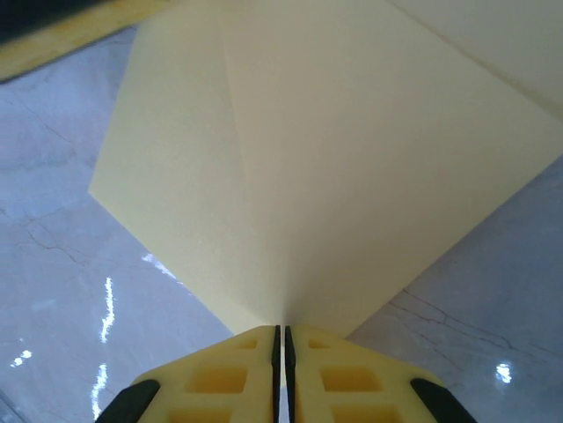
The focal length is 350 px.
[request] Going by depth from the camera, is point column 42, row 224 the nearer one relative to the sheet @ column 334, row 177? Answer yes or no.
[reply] no
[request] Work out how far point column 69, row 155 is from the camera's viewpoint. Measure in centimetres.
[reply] roughly 12.4 centimetres
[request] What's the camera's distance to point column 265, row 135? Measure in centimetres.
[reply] roughly 8.5 centimetres
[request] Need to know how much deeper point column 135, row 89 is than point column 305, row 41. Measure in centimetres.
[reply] roughly 2.7 centimetres
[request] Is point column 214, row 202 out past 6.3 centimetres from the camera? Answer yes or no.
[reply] yes
